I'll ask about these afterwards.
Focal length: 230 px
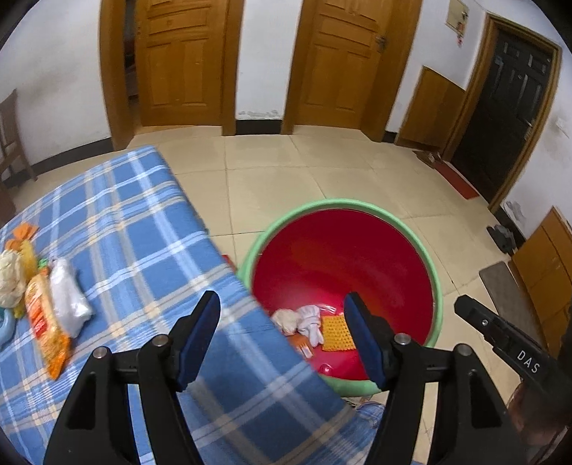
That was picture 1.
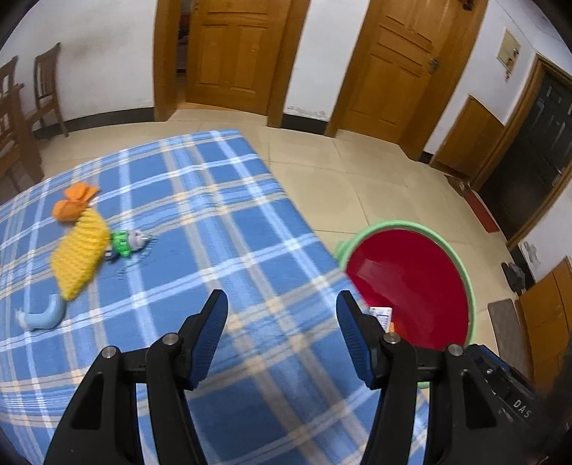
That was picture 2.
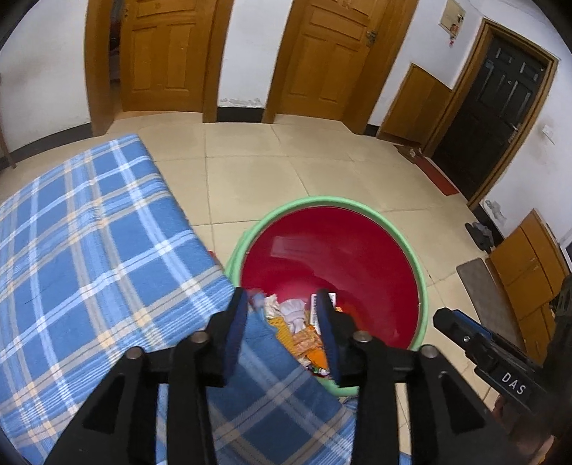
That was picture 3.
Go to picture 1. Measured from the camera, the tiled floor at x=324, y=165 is 143.1 centimeters away.
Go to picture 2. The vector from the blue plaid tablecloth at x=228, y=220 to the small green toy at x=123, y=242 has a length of 10.9 centimeters.
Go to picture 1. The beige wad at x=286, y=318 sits 39.2 centimeters from the camera.
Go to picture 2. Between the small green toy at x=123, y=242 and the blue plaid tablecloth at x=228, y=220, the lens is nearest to the small green toy.
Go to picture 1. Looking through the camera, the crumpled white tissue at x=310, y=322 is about 41.1 centimeters away.
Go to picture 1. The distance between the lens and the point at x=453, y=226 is 123.6 centimeters.
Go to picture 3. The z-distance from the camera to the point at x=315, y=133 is 170.0 centimeters.
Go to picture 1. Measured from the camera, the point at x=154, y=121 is 157.1 centimeters away.
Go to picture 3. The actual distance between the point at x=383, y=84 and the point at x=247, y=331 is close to 212.8 centimeters.
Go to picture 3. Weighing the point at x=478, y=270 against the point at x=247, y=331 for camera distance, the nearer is the point at x=247, y=331.
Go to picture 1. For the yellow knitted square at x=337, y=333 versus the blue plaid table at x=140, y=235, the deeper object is the yellow knitted square.
